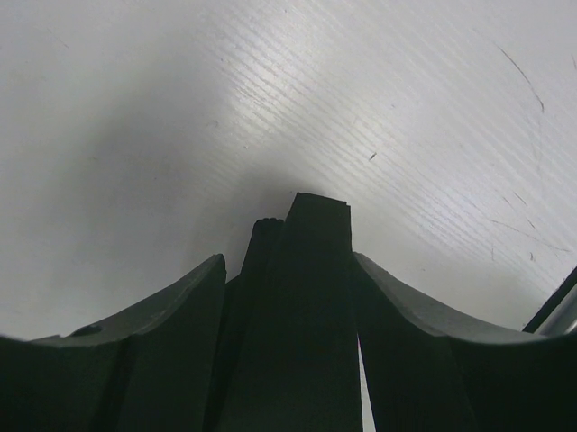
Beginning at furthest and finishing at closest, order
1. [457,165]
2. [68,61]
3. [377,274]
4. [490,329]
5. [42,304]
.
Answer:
[457,165], [42,304], [68,61], [377,274], [490,329]

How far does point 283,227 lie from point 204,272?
61 mm

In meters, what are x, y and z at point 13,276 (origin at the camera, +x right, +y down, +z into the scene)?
(-0.132, 0.027, 0.166)

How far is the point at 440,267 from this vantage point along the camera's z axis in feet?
0.724

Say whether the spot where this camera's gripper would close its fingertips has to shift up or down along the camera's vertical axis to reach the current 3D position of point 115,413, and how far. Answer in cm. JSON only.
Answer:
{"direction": "down", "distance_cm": 1.7}

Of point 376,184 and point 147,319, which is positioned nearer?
point 147,319

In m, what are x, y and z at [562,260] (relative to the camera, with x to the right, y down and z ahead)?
(0.189, 0.028, 0.242)

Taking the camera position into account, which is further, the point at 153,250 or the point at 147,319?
the point at 153,250

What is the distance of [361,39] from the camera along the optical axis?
0.168m

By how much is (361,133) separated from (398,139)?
0.069 feet

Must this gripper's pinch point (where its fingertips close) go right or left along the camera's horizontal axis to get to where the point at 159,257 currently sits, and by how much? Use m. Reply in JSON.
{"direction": "left", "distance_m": 0.065}

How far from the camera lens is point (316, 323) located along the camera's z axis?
14.8cm

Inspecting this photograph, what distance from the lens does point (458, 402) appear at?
5.8cm

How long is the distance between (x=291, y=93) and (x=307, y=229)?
6.6 centimetres

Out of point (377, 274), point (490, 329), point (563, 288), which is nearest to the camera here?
point (490, 329)

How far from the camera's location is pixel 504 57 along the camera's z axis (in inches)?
7.35

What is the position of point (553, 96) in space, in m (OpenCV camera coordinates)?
(0.152, -0.071, 0.200)

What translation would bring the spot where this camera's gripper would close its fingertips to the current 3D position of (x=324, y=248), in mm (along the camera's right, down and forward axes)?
(17, -5, 14)

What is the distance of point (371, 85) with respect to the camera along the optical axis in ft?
0.577

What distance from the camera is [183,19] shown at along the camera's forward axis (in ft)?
0.492

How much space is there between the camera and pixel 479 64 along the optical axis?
0.185 m

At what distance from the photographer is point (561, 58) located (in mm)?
194

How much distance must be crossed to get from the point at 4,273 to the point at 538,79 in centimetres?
29.6

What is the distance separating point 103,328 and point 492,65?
8.44 inches

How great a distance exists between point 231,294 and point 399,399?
0.375ft

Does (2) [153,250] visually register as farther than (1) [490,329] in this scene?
Yes

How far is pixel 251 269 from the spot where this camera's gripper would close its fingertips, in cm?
2.8
